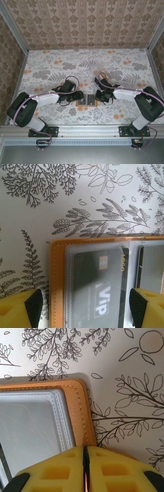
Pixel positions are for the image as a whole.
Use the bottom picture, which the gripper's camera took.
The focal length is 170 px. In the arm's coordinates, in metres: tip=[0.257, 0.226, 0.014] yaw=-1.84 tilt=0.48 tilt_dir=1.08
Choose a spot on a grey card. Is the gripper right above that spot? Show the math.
Grey card: at (23, 428)
Where the gripper would land: (89, 449)
Offset right in the picture ≈ -0.040 m
Offset up in the picture ≈ 0.010 m
Picture right, in the arm's axes = (cos(yaw), sin(yaw)) = (cos(-1.84), sin(-1.84)) = (-0.266, -0.964)
Picture up, in the arm's axes = (-sin(yaw), cos(yaw)) = (0.964, -0.266)
Move = offset right × picture right + offset up × picture up = -0.040 × (-0.266, -0.964) + 0.010 × (0.964, -0.266) = (0.020, 0.036) m
Goal = tip + move = (0.257, 0.226) + (0.020, 0.036) = (0.277, 0.262) m
Length of the move = √(0.020² + 0.036²) = 0.041 m
Lined up (within 0.02 m)? 0.041 ≥ 0.02, so no
